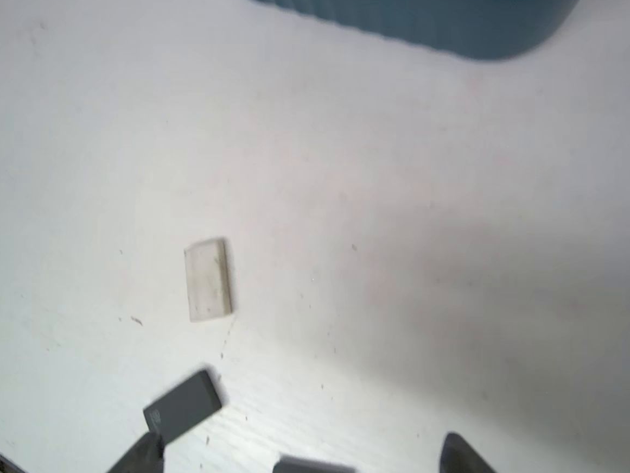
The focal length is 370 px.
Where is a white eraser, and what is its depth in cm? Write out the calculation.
Location: (208, 280)
Edges: (203, 241), (212, 318)
Size in the image = sqrt((212 - 203)^2 + (318 - 241)^2) = 78 px
Actual size: about 4.6 cm
Depth = focal length * actual size / size in the image = 370 * 4.6 / 78 = 21.8 cm
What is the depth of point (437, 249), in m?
0.204
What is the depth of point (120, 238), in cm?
26.4
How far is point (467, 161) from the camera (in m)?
0.208
